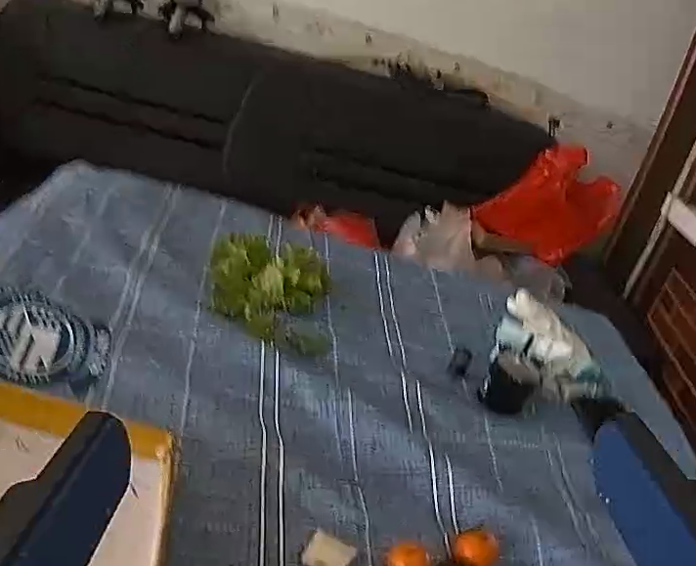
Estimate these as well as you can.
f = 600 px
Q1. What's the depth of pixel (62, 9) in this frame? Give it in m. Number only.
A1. 1.441

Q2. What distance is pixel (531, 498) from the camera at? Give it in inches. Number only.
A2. 21.0

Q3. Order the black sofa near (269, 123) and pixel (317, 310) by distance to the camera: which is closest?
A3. pixel (317, 310)

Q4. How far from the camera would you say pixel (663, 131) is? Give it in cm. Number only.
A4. 163.3

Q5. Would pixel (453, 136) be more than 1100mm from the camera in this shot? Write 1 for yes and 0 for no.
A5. 1

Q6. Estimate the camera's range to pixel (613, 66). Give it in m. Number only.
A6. 1.792

